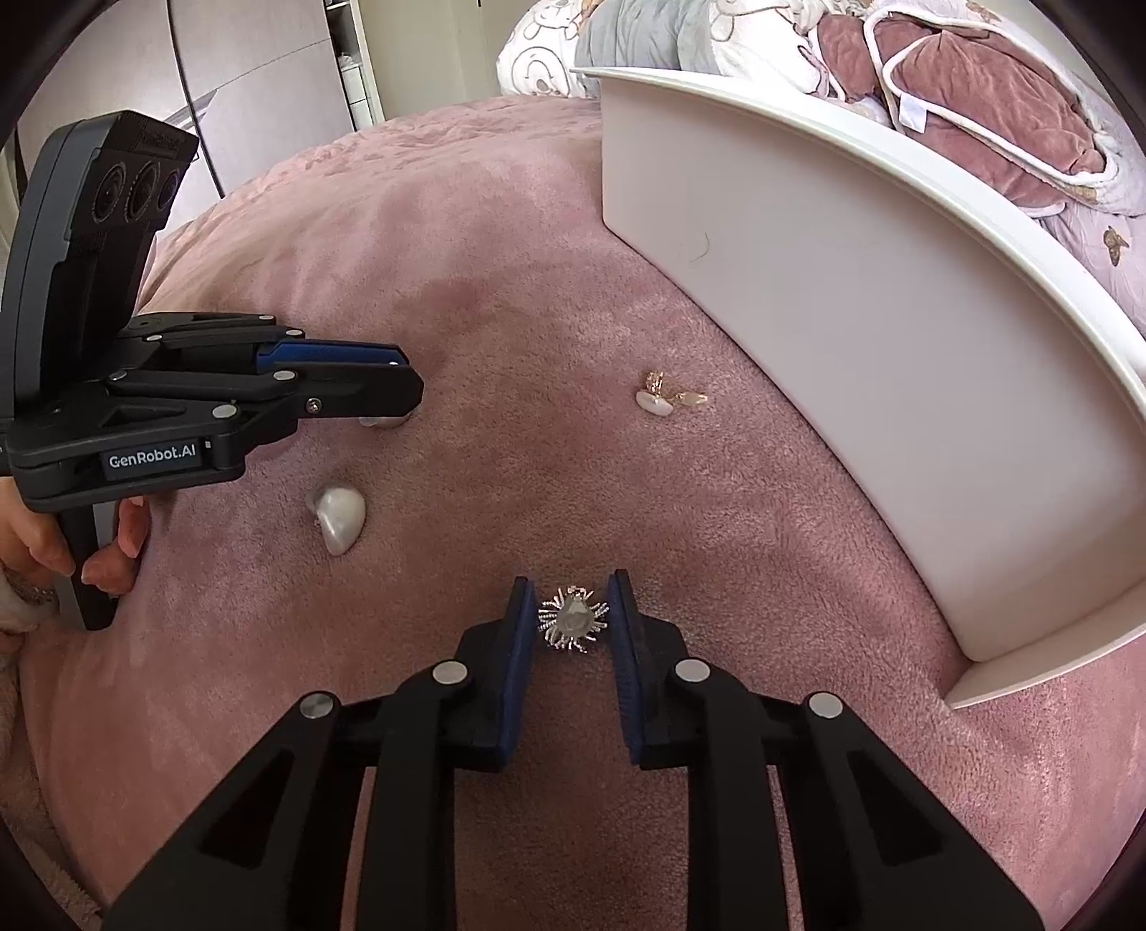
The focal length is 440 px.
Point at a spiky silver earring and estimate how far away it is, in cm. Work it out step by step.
Position in the image: (573, 619)
Endpoints: (569, 650), (575, 585)
Apparent size = sqrt((575 - 569)^2 + (650 - 585)^2) = 65 px
Physical size: about 1.7 cm
Distance from the camera = focal length * physical size / apparent size = 440 * 1.7 / 65 = 11.5 cm
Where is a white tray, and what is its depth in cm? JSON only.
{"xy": [894, 301], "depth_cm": 8.3}
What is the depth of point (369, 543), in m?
0.124
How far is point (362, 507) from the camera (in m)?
0.129
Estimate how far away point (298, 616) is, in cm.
10.9
